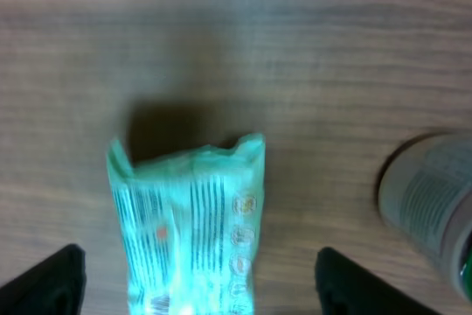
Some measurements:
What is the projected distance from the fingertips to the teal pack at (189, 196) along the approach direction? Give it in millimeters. 25 mm ahead.
